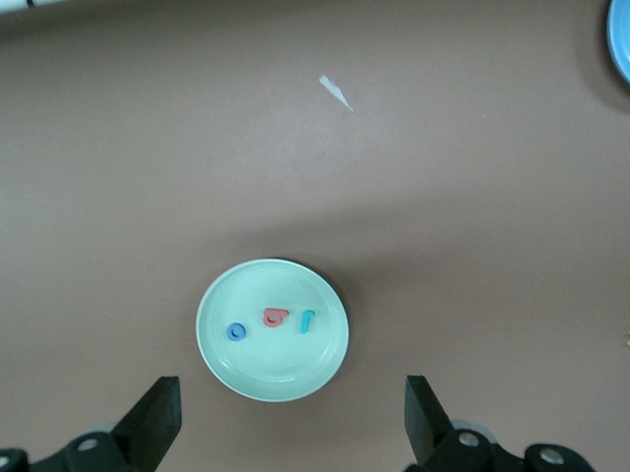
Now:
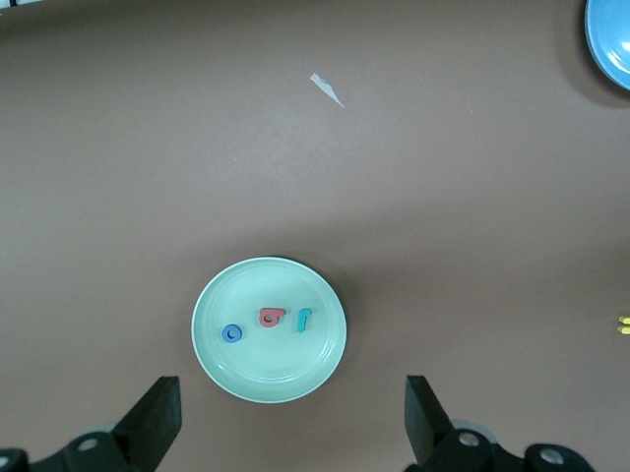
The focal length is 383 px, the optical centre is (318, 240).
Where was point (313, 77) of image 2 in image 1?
[322, 79]
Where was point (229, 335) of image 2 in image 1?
[234, 334]
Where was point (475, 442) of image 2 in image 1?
on the gripper
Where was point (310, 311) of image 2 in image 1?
[313, 313]
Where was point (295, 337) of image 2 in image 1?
[298, 338]
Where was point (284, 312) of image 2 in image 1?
[288, 313]
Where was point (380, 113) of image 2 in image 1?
[389, 117]
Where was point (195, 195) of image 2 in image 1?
[202, 195]
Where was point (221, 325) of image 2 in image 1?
[226, 324]
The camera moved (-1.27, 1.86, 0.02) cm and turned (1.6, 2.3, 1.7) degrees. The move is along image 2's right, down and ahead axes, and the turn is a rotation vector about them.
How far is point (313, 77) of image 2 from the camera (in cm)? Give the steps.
In image 1: (322, 79)
Lens distortion: small
Corrected for the turn = (322, 79) rotated by (-1.6, -2.3, -1.7) degrees = (302, 92)
Disparity in y = 92 - 77 = 15 px
Pixels from centre = 92 - 240 = -148 px
Depth = (focal length * move down - pixels from centre * move ahead) / disparity = (383 * 1.86 - (-148) * 0.02) / 15 = (712.38 - (-2.96)) / 15 = 715.34 / 15 = 47.7 cm
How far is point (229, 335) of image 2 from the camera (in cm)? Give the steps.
In image 1: (234, 334)
Lens distortion: small
Corrected for the turn = (234, 334) rotated by (-1.6, -2.3, -1.7) degrees = (220, 349)
Disparity in y = 349 - 335 = 14 px
Pixels from centre = 349 - 240 = 109 px
Depth = (focal length * move down - pixels from centre * move ahead) / disparity = (383 * 1.86 - 109 * 0.02) / 14 = (712.38 - 2.18) / 14 = 710.2 / 14 = 50.7 cm
